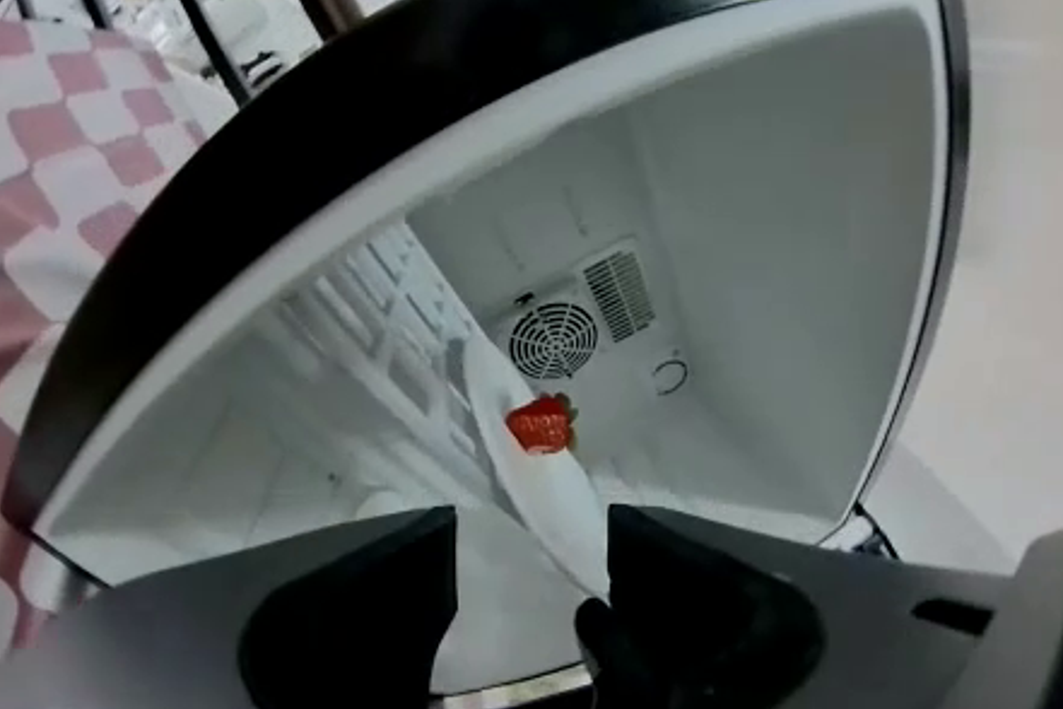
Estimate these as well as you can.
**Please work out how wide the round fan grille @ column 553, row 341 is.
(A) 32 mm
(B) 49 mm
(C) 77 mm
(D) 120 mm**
C

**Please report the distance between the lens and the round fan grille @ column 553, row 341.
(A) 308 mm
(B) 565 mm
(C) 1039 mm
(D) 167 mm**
A

